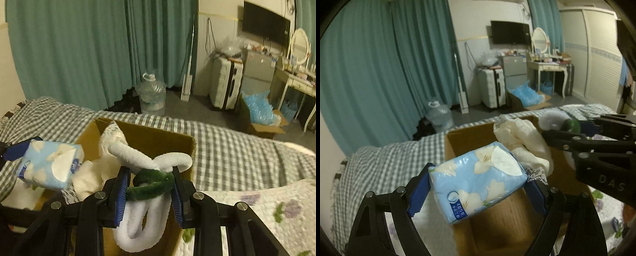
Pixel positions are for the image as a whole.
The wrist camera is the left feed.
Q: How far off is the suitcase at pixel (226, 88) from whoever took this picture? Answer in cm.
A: 145.4 cm
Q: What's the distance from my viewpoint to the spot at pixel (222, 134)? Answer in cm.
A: 35.8 cm
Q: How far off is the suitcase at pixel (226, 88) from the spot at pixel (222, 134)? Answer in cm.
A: 131.9 cm
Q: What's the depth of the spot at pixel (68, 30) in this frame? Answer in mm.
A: 767 mm
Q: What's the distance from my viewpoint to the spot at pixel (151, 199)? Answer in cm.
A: 9.5 cm
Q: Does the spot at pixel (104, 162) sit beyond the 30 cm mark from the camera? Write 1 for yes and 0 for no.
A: 0
